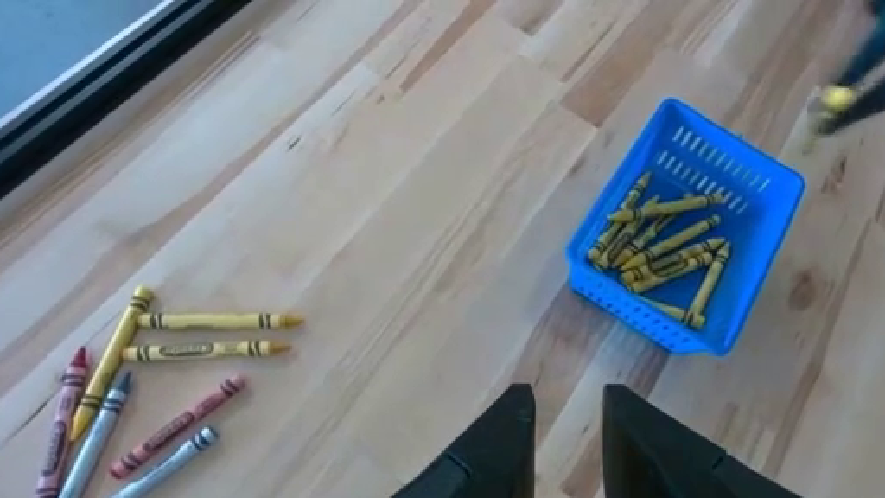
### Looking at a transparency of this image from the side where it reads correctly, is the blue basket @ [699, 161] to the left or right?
right

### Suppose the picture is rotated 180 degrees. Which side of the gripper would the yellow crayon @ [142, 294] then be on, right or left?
right

